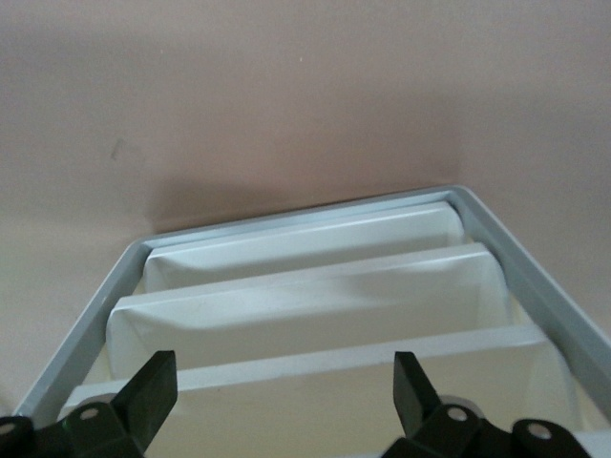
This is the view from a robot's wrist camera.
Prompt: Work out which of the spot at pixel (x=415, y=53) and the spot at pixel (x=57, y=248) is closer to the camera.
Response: The spot at pixel (x=415, y=53).

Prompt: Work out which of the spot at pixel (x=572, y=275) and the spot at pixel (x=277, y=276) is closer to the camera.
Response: The spot at pixel (x=277, y=276).

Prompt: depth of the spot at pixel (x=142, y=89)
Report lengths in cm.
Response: About 26cm.

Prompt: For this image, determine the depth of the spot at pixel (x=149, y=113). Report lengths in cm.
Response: About 27cm.

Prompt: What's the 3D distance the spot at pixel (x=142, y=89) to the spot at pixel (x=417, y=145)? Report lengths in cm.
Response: About 21cm.

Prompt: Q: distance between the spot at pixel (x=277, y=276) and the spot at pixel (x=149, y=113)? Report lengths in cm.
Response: About 15cm.

